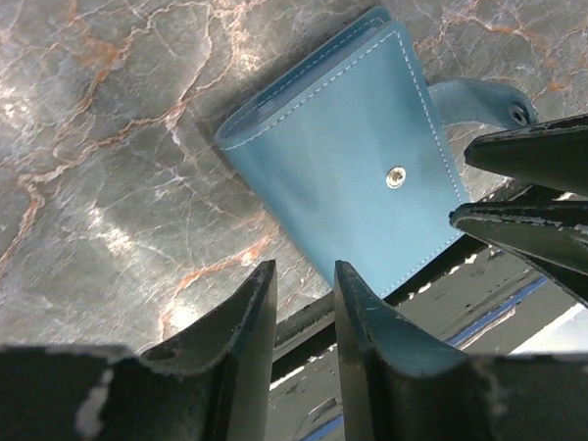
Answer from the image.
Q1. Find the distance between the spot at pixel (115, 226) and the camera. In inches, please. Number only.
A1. 6.0

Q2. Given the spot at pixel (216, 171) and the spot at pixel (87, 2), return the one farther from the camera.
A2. spot at pixel (216, 171)

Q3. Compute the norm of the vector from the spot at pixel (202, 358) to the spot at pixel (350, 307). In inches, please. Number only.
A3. 1.6

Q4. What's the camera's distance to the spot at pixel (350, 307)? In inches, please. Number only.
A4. 3.9

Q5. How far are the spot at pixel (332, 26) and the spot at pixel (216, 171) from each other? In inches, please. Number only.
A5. 2.6

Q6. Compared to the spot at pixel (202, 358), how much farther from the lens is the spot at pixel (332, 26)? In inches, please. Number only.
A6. 3.2

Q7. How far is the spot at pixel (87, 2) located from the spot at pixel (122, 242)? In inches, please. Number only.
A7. 3.1

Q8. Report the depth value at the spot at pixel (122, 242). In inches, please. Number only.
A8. 6.2

